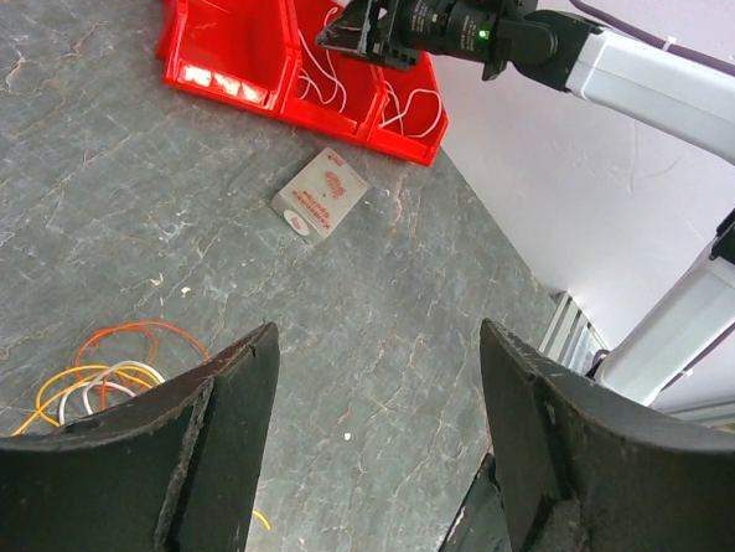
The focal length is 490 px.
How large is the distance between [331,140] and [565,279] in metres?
0.479

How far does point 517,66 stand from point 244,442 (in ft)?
1.414

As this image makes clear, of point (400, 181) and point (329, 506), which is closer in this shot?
point (329, 506)

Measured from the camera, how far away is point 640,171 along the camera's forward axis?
680 mm

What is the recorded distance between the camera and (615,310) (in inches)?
31.88

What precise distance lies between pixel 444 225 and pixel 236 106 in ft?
1.074

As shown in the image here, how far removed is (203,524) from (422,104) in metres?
0.669

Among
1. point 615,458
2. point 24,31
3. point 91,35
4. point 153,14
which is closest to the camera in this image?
point 615,458

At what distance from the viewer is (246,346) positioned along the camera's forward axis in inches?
4.74

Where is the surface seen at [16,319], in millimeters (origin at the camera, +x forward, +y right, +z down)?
(347, -246, 30)

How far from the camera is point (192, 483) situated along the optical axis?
83mm

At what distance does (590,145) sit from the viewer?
700mm

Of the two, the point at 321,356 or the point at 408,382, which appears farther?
the point at 408,382

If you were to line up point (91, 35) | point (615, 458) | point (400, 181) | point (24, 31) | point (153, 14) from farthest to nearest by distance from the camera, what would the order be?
point (400, 181) → point (153, 14) → point (91, 35) → point (24, 31) → point (615, 458)

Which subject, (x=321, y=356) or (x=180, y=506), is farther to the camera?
(x=321, y=356)

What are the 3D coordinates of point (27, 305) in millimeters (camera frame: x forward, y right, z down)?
(354, -243, 21)

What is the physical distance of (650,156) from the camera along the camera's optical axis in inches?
26.14

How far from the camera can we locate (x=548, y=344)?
2.434ft

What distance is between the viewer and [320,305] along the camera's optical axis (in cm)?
51.1

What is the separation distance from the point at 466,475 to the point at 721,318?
0.302 m

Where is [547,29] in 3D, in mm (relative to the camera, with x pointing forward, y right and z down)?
(403, 153, -211)

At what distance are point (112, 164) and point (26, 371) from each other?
0.189 meters

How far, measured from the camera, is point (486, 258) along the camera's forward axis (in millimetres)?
732
